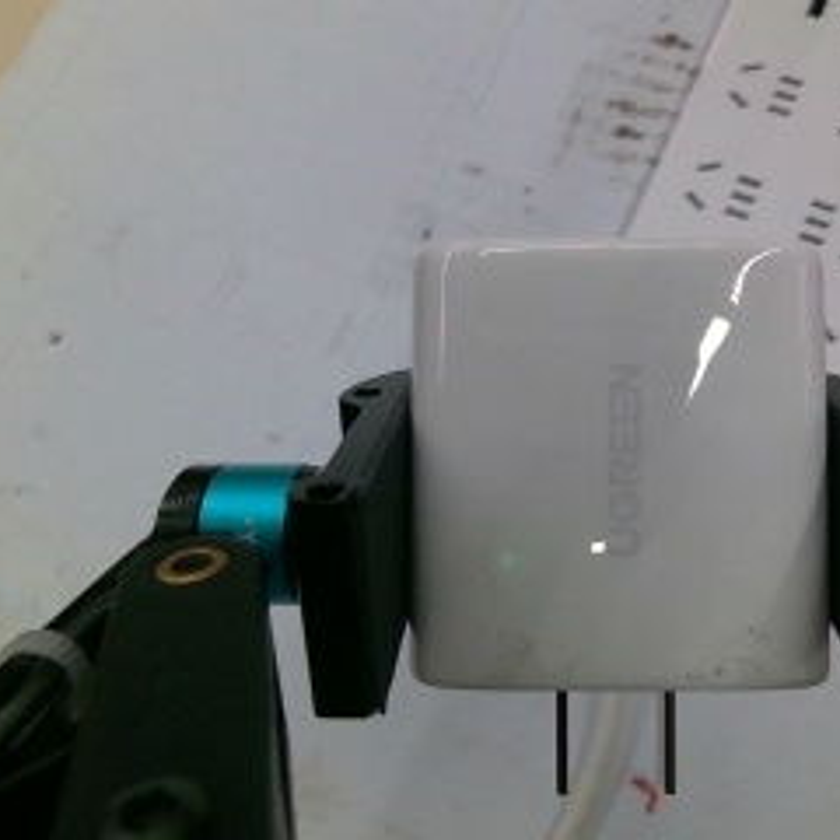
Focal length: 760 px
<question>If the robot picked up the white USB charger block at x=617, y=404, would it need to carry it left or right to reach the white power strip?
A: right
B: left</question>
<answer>A</answer>
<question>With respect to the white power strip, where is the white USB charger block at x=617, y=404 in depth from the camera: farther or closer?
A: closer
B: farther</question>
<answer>A</answer>
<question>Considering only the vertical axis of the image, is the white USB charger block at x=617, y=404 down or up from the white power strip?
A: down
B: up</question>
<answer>A</answer>
